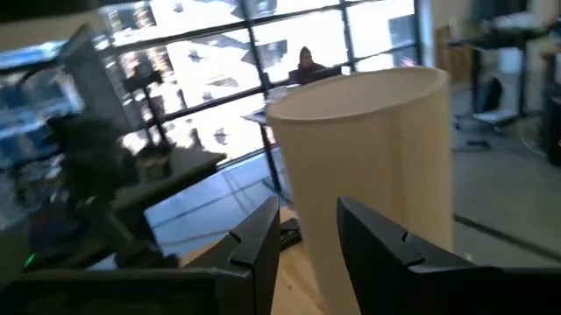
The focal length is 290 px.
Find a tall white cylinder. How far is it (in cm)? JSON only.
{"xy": [368, 175], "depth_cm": 20.3}
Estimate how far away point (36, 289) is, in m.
0.034
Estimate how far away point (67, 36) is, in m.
2.796
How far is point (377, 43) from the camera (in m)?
4.294
